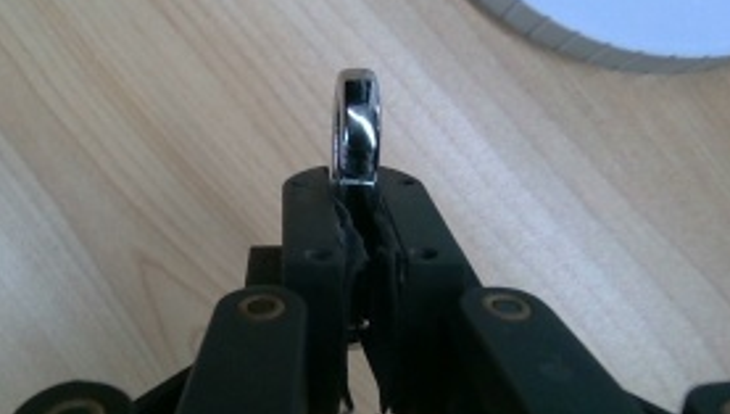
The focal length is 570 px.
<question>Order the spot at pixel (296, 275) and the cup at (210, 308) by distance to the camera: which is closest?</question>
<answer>cup not found</answer>
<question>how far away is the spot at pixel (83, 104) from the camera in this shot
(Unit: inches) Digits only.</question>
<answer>7.1</answer>
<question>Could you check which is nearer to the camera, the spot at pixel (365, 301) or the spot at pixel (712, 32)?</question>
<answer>spot at pixel (365, 301)</answer>
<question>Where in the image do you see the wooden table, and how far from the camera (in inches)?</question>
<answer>(6, 104), 7.0 inches</answer>
